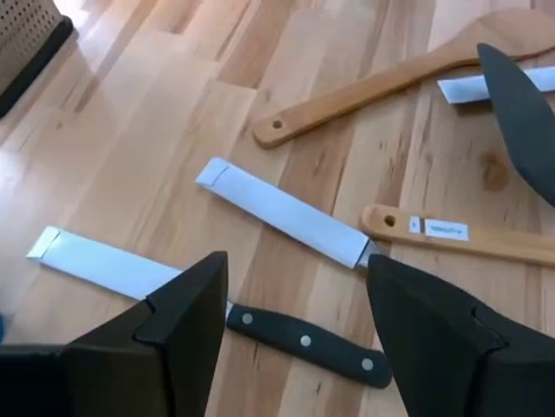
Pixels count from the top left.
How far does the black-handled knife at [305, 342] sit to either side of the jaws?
My estimate is 1.3 cm right.
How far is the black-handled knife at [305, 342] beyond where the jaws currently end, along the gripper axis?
I'd say 8.3 cm.
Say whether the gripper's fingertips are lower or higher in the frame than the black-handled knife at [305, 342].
The gripper's fingertips are higher in the frame.
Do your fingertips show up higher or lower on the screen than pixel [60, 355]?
In the 2D image, the fingertips appear higher than pixel [60, 355].
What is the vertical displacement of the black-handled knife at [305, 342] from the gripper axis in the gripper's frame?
Should be 9.0 cm down.
